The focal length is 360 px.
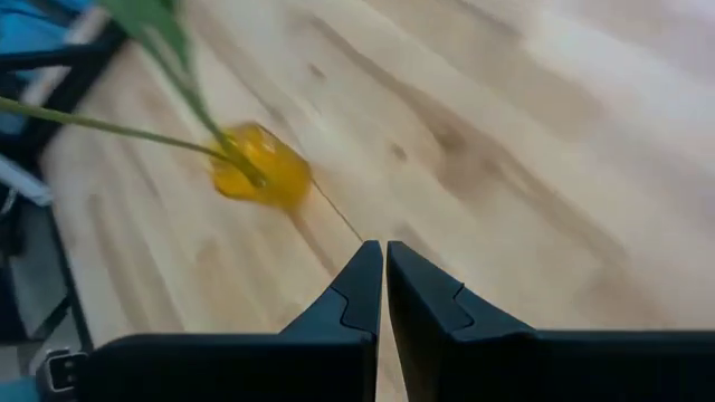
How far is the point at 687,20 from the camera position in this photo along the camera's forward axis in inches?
10.51

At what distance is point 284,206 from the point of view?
37.7cm

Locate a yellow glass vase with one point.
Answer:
[263, 168]

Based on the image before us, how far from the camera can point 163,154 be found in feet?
1.634

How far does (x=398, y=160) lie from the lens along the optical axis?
34.4 cm

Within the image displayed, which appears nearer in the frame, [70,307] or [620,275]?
[620,275]

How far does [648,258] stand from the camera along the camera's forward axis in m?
0.245

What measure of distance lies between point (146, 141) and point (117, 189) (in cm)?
8.3

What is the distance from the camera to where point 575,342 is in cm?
3.6

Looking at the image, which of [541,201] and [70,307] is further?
[70,307]

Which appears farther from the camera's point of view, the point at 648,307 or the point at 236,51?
the point at 236,51

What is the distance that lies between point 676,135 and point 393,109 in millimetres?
220

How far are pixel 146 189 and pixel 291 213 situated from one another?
0.248 metres

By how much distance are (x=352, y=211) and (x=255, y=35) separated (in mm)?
286

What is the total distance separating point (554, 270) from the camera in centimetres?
26.8

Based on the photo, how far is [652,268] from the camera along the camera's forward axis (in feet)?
0.798

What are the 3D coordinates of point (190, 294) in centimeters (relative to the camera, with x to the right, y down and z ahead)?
(-19.0, 11.1, 41.8)

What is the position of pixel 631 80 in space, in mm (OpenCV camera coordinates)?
(211, -89, 274)
